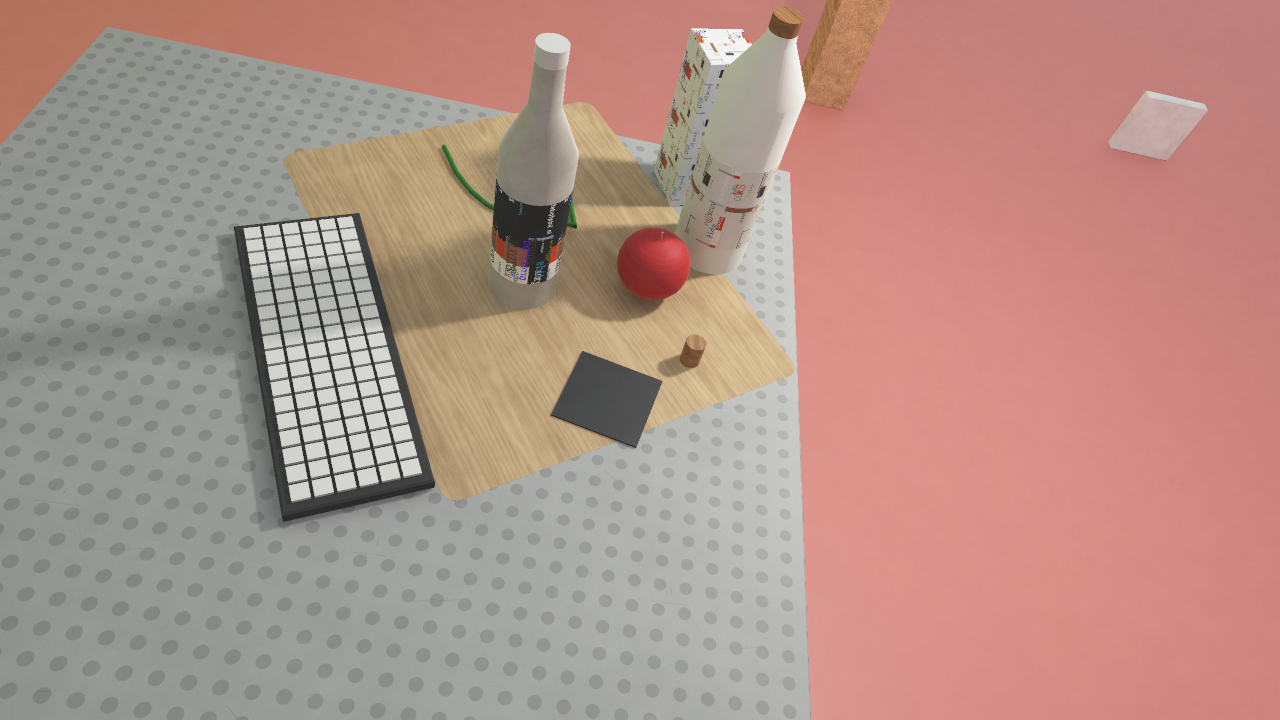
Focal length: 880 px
[request] Give me the direct distance from the cylinder located at [692, 351] to the bottle located at [743, 146].
[reply] 21.8 centimetres
[request] What is the distance between the point at [200, 382] and the tile located at [607, 399], measured point to point?
[reply] 38.7 centimetres
[request] From the camera, how far is the keyboard located at [328, 367]?
[reply] 84.3 centimetres
[request] Report the depth value at the cylinder located at [692, 351].
[reply] 93.0 centimetres
[request] How far into the scene is the point at [521, 288], counting from the camera?
[reply] 93.3 centimetres
[request] Where along the depth axis is the point at [305, 239], counting from the camera?
[reply] 93.8 centimetres
[request] how far is the keyboard located at [328, 367] from the point at [878, 195] in real life
[reply] 201.4 centimetres
